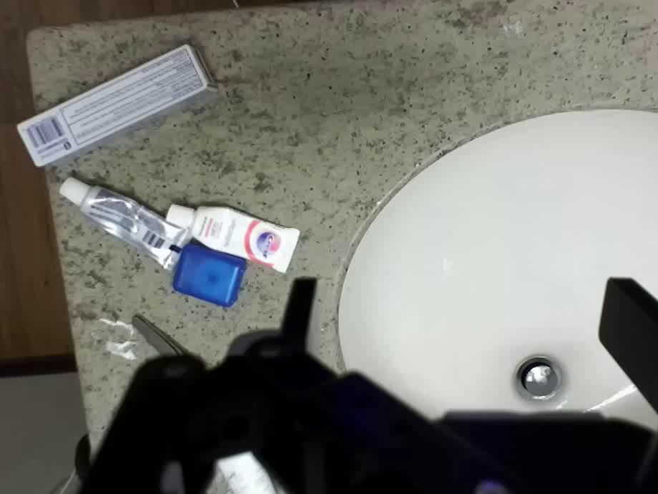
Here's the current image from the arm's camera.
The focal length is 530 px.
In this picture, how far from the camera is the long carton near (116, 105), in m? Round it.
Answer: ~0.39 m.
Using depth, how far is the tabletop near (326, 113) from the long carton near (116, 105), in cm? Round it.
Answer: ~15 cm.
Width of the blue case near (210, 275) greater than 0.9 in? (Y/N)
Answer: Y.
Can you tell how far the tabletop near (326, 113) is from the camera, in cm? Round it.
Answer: ~41 cm.
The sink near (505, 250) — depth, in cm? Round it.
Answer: ~44 cm.
